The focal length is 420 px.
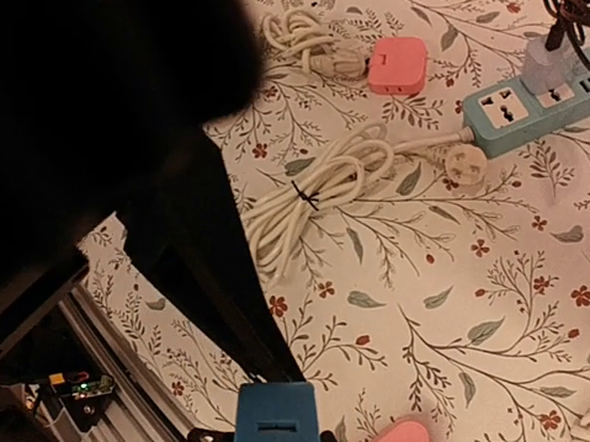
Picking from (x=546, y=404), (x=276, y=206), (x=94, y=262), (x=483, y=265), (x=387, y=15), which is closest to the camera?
(x=546, y=404)

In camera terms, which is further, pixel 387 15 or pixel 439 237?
pixel 387 15

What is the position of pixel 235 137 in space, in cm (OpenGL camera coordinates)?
(-6.4, 9.2, -45.2)

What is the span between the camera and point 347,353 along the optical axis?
1.067 feet

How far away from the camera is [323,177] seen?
1.164ft

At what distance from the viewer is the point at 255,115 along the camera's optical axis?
1.487ft

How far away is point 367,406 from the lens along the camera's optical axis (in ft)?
1.00

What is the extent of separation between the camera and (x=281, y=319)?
35.8cm

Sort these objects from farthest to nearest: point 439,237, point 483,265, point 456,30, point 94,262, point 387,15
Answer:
point 94,262 > point 387,15 > point 456,30 > point 439,237 > point 483,265

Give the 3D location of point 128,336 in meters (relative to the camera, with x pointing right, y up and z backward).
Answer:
(-0.177, -0.124, -0.414)

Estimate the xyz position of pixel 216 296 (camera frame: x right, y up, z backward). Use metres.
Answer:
(-0.020, -0.019, -0.103)

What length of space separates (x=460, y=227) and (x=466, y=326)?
0.266ft

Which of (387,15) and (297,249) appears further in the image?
(387,15)

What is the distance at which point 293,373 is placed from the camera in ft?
0.38

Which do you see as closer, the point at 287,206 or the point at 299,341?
the point at 299,341

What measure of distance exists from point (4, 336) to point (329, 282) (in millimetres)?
279

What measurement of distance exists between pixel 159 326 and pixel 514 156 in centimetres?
37.3

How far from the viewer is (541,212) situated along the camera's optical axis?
304mm

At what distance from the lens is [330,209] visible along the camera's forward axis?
377 millimetres

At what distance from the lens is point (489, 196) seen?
32.5cm

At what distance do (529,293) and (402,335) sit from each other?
106mm

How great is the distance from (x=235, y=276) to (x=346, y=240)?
0.869ft

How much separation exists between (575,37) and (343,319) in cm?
27.3
